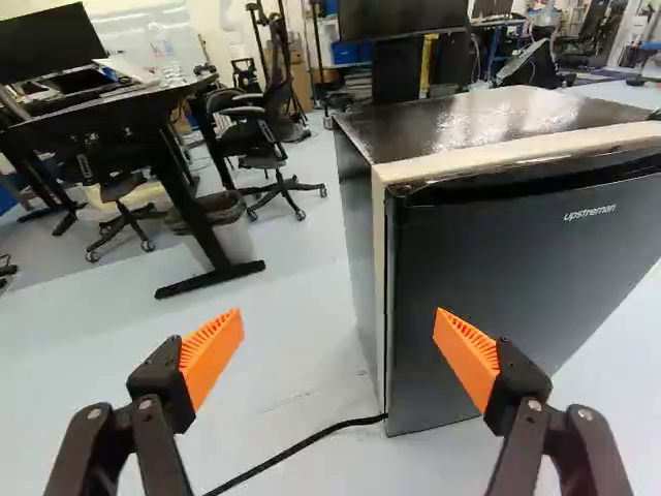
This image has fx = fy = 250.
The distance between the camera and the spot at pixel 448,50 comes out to 347.9 cm.
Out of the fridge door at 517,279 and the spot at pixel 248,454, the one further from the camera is the spot at pixel 248,454.
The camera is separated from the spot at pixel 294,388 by 82.4 cm.
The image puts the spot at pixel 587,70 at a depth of 536.3 cm.
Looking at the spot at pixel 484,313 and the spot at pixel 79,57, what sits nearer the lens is the spot at pixel 484,313.
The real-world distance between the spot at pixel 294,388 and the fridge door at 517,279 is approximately 74.8 cm.
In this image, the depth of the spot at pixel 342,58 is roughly 387.5 cm.
